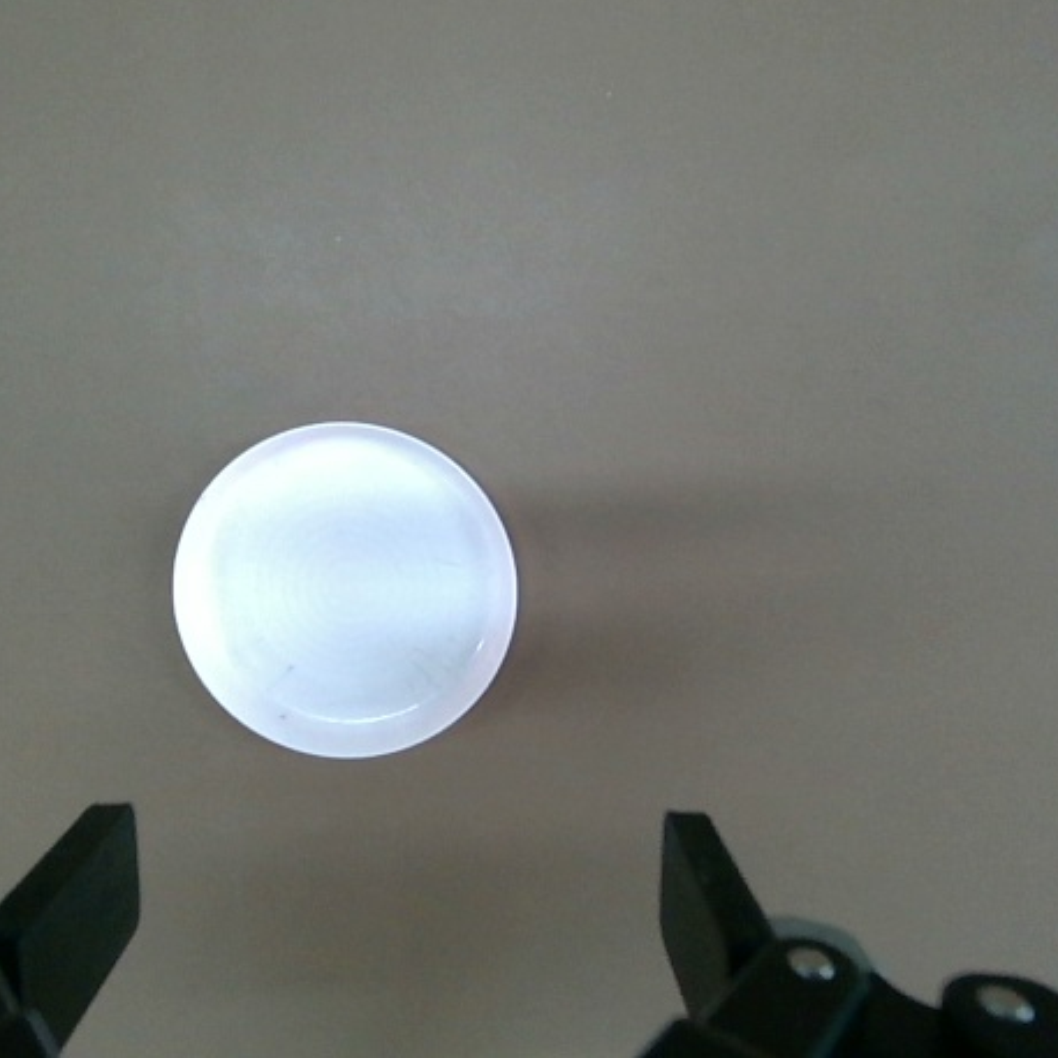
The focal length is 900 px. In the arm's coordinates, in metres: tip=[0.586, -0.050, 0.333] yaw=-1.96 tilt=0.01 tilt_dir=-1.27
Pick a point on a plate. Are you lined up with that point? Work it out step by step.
Plate: at (346, 570)
Where the gripper would land: (437, 548)
Gap right in the image ≈ -0.051 m
Gap up in the image ≈ -0.012 m
Image right, in the arm's axes = (cos(yaw), sin(yaw)) = (cos(-1.96), sin(-1.96)) = (-0.379, -0.925)
Image up, in the arm's axes = (-sin(yaw), cos(yaw)) = (0.925, -0.379)
Move = gap right * image right + gap up * image up = -0.051 * (-0.379, -0.925) + (-0.012) * (0.925, -0.379) = (0.008, 0.052) m
New position = tip + move = (0.586, -0.050) + (0.008, 0.052) = (0.594, 0.002) m
Length of the move = sqrt(0.008^2 + 0.052^2) = 0.053 m
Lined up (within 0.02 m)? 0.053 >= 0.02, so no
